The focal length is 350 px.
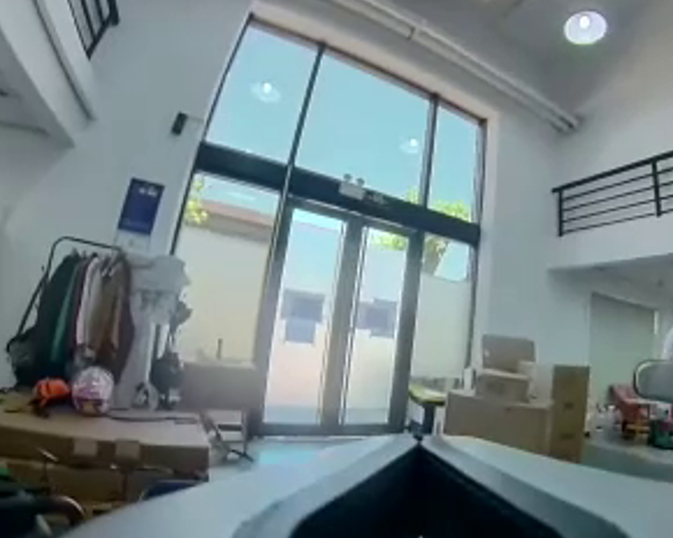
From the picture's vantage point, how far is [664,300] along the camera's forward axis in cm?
505.3

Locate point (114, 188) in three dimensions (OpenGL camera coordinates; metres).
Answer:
(-1.858, 0.646, -2.766)

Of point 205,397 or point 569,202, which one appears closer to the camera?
point 205,397

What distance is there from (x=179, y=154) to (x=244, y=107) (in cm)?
90.4

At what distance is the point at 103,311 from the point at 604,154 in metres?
5.666

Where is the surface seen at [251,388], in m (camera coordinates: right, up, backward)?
(-0.725, -0.991, -2.901)

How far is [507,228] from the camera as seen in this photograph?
4.073 meters

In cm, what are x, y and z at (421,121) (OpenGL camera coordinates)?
(103.0, 189.6, -417.7)

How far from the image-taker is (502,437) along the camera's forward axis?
214.2 centimetres

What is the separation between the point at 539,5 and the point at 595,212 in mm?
3009

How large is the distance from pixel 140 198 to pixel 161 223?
11.12 inches

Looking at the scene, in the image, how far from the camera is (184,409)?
2.631 meters

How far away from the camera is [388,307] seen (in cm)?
378.3

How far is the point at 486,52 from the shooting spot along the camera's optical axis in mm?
4028

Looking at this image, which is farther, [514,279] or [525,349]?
[514,279]

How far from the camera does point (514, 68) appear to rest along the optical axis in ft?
13.730

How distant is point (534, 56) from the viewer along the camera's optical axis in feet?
14.461

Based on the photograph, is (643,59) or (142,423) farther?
(643,59)

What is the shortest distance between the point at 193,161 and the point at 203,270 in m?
1.006

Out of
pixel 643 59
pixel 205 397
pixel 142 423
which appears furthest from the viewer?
pixel 643 59

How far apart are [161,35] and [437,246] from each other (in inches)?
145.83

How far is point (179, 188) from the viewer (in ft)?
9.684

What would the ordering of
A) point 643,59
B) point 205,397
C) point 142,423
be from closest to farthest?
point 142,423 → point 205,397 → point 643,59
